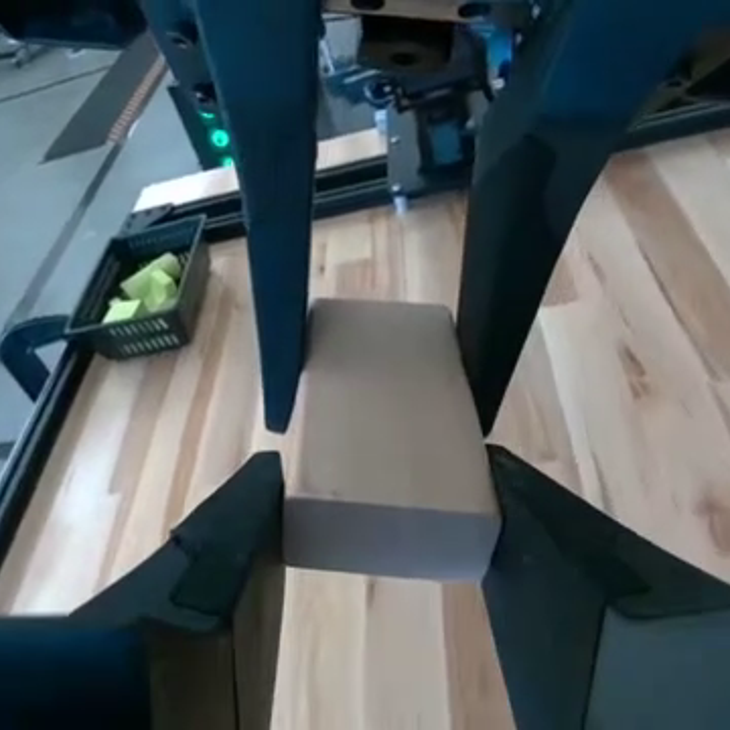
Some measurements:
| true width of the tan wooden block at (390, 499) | 0.029 meters |
